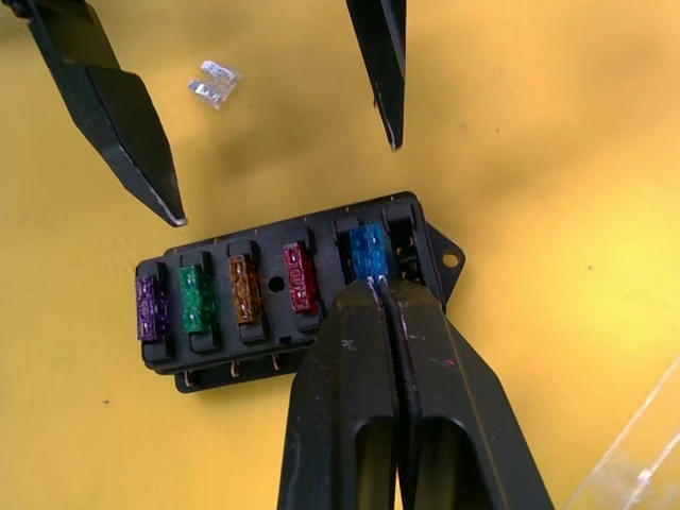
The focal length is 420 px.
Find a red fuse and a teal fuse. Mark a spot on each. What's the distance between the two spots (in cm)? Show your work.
Red fuse: at (299, 260), depth ≈ 11.9 cm
Teal fuse: at (199, 318), depth ≈ 11.8 cm
Gap across the image ≈ 3.3 cm
Depth gap = 11.9 − 11.8 = 0.1 cm
Distance = √(gap across the image² + depth gap²) = √(3.3² + 0.1²) = 3.3 cm
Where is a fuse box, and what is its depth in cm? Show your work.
Location: (232, 305)
Edges: (138, 332), (462, 253)
Apparent size = √((462 − 138)² + (332 − 253)²) = 333 px
Real size ≈ 10.0 cm
Distance = focal length × real size ÷ apparent size = 420 × 10.0 ÷ 333 = 12.6 cm
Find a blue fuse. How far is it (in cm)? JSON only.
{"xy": [367, 239], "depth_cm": 11.7}
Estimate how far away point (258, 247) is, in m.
0.127
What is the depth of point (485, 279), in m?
0.138
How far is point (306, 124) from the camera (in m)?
0.161
